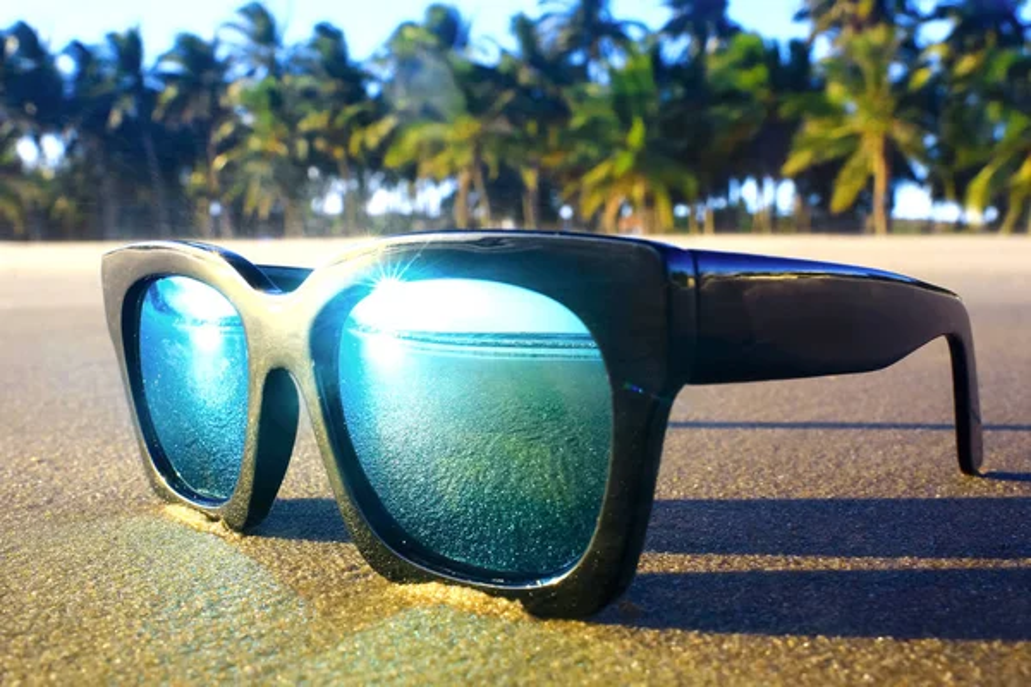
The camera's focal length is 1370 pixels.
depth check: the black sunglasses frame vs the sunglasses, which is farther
the sunglasses
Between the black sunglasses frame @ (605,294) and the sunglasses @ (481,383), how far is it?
approximately 54 mm
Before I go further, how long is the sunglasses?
approximately 166 mm
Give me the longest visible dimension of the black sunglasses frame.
approximately 151 mm
